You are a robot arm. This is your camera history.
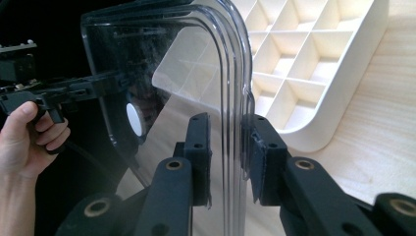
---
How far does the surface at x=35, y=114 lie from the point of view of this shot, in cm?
27.6 cm
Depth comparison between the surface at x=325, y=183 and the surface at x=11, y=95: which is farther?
the surface at x=11, y=95
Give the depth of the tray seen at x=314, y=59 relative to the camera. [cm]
26.3 cm
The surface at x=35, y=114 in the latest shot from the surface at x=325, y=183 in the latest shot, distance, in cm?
33.7 cm
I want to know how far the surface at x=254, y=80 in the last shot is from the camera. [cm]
28.1 cm
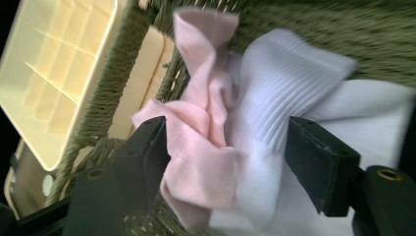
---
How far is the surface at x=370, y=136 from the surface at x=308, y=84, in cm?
5.1 cm
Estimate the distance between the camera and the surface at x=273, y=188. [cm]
11.5 cm
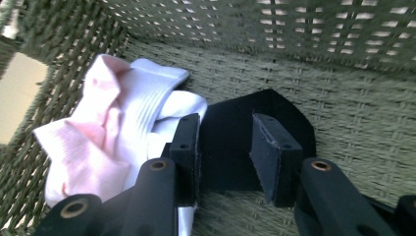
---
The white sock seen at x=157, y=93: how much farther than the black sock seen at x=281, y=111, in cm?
3.1 cm
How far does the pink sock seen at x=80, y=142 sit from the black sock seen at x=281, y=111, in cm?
15.4 cm
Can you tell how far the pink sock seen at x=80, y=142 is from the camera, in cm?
16.0 cm
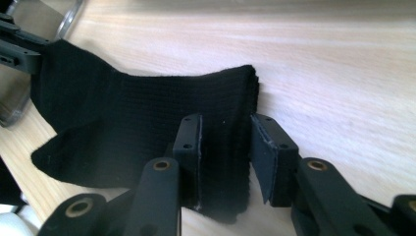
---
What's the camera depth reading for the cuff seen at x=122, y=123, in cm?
15.4 cm
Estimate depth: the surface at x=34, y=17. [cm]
34.5 cm
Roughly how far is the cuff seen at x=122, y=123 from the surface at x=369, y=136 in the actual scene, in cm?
14.6 cm
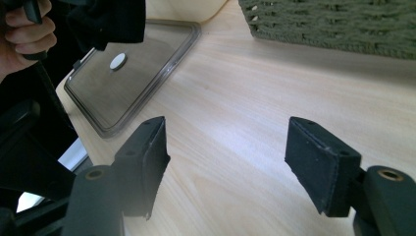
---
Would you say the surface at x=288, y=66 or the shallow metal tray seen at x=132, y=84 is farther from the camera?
the shallow metal tray seen at x=132, y=84
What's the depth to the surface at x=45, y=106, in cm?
116.7 cm
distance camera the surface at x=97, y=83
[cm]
37.5 cm
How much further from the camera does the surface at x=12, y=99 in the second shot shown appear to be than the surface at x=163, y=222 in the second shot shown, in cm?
14.6 cm
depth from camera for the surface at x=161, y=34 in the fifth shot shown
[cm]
35.1 cm
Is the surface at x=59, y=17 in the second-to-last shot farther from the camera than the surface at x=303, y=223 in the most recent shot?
yes
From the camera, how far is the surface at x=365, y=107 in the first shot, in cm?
21.6 cm
